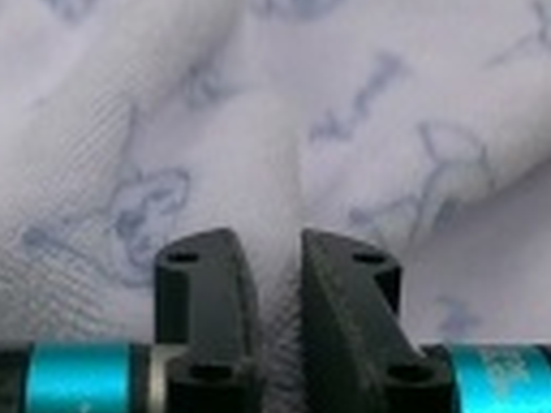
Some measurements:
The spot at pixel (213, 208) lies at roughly 131 mm from the camera.
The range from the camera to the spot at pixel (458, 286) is 167 mm.
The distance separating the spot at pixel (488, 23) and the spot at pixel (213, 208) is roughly 78 mm.
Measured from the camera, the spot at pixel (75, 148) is 132 mm away.
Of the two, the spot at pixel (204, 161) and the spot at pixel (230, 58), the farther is the spot at pixel (230, 58).
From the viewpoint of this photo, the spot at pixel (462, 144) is 162 mm away.
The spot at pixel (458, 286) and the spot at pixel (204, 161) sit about 54 mm from each other.
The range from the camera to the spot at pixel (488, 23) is 182 mm.
